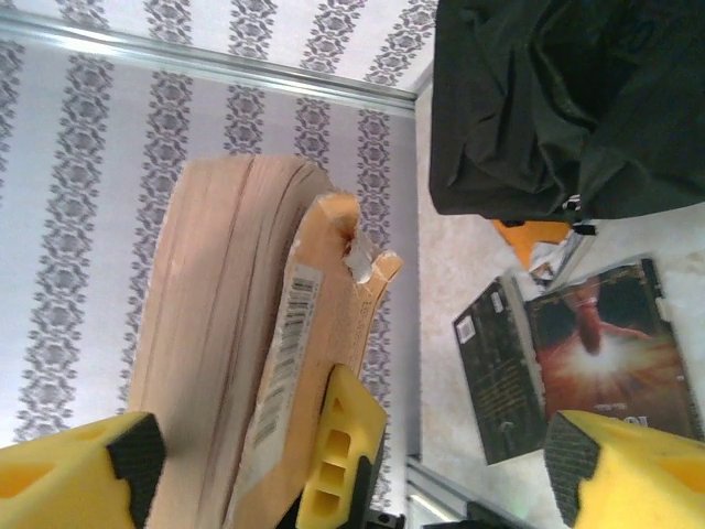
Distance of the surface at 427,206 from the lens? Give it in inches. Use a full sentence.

The distance between the lens and the surface at 427,206 is 31.8 in.

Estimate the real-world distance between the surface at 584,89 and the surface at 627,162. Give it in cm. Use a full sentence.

A string stretched from the surface at 584,89 to the surface at 627,162 would measure 6.1 cm.

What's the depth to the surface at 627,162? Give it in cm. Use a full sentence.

In this image, the depth of the surface at 627,162 is roughly 29.9 cm.

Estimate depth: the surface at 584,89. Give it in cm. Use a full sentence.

The range from the camera to the surface at 584,89 is 28.4 cm.

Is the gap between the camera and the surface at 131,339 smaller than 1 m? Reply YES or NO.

YES

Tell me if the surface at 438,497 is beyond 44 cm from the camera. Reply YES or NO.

YES

